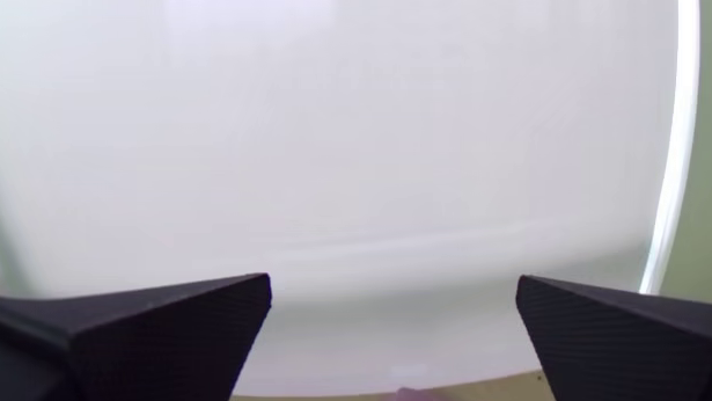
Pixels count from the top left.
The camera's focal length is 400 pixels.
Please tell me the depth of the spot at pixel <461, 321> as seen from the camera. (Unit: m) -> Depth: 0.651 m.
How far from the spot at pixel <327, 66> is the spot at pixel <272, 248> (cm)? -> I get 28.1 cm.
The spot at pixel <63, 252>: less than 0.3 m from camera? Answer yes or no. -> No
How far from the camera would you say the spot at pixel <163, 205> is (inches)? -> Approximately 22.5 in.
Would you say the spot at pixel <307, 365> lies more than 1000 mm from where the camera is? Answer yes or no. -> No
